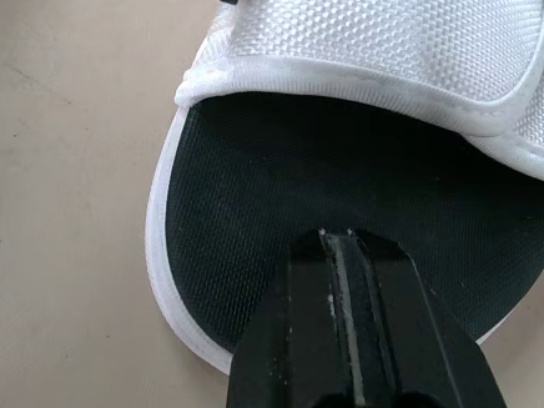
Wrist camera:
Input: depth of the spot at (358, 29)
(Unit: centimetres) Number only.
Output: 8.3
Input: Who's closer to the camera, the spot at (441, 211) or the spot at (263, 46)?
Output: spot at (263, 46)
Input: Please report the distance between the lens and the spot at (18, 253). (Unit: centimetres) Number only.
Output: 9.9
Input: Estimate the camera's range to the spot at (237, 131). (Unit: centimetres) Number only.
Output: 9.8
